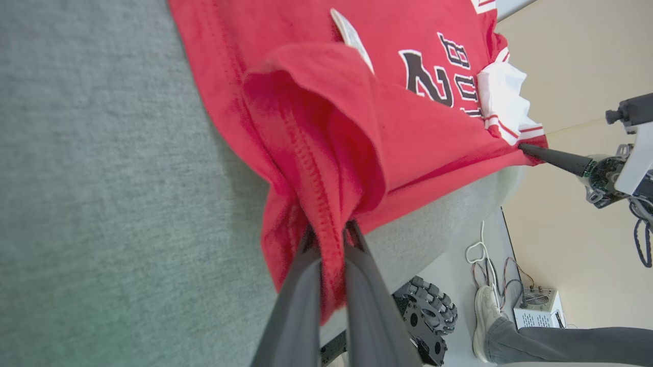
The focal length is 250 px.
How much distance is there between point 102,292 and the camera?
0.069 m

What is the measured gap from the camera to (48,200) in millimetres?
63

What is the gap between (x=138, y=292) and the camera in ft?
0.244

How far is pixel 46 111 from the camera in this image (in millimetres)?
65
